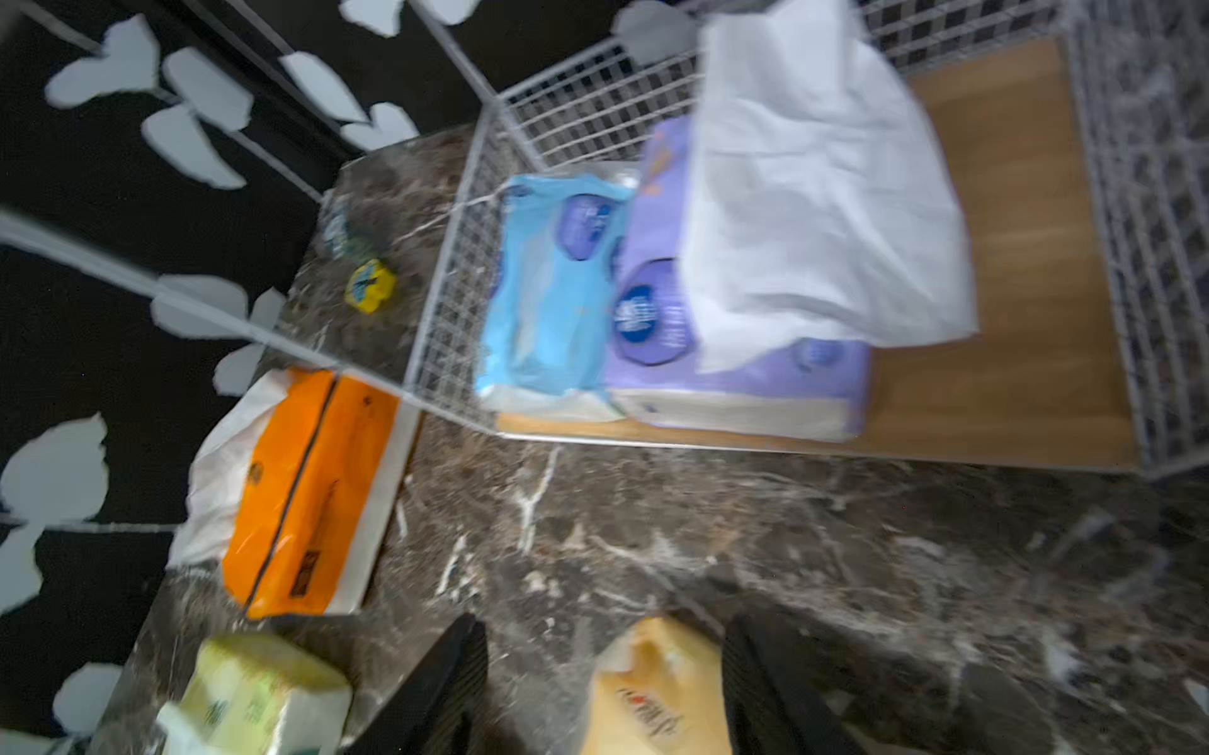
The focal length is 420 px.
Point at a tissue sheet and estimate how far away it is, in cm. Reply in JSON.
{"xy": [825, 247], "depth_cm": 14.1}
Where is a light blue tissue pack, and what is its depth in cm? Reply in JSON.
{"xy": [548, 326], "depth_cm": 23.0}
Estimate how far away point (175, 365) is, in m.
0.497
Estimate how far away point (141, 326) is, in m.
0.470
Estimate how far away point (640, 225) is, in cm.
19.2
